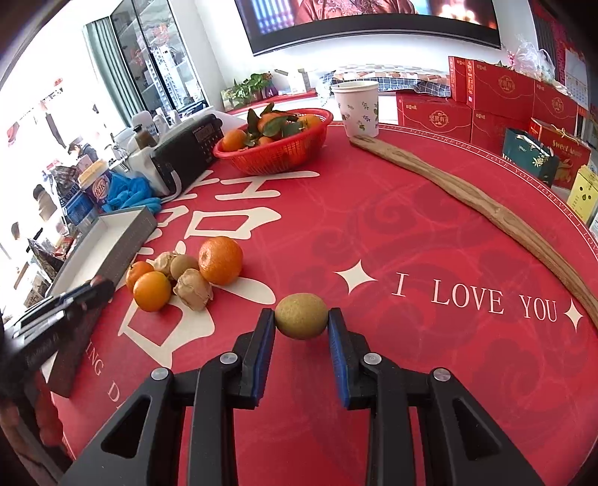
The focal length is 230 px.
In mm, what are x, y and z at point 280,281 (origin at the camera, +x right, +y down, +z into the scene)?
(-15, 19, 168)

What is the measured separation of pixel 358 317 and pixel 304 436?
0.078 metres

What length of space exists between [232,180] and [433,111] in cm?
116.9

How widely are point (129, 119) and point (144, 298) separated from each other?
266.5 centimetres

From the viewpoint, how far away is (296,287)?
16.1cm

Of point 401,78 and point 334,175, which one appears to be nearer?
point 334,175

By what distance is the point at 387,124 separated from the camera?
333 millimetres

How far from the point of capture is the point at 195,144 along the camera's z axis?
1.085 feet

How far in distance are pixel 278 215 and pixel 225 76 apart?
7.161ft

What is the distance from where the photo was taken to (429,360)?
10.5cm

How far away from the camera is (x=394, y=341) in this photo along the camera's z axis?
0.389 feet

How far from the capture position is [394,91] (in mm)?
1039

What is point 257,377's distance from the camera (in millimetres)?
70

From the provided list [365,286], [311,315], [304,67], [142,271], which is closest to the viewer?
[311,315]

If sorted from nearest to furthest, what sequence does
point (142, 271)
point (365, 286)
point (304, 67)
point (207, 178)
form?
point (365, 286)
point (142, 271)
point (207, 178)
point (304, 67)

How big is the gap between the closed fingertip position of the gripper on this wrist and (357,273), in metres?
0.053

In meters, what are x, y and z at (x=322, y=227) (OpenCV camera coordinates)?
(0.018, -0.024, 0.195)

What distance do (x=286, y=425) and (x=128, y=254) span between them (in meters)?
0.271

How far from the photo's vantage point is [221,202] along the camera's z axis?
272 millimetres

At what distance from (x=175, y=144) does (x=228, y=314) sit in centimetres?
29.5

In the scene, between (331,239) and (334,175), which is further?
(334,175)

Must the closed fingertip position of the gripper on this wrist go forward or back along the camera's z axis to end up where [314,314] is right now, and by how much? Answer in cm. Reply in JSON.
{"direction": "back", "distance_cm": 2.2}

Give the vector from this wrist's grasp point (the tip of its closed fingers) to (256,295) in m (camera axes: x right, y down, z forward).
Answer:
(-0.034, -0.007, 0.035)

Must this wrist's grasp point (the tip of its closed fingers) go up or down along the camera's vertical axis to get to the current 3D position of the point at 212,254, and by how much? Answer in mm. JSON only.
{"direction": "up", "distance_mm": 38}

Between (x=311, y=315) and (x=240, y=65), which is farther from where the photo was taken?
(x=240, y=65)

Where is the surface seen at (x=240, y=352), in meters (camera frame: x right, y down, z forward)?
(-0.024, 0.038, 0.082)

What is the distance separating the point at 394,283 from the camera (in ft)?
0.471
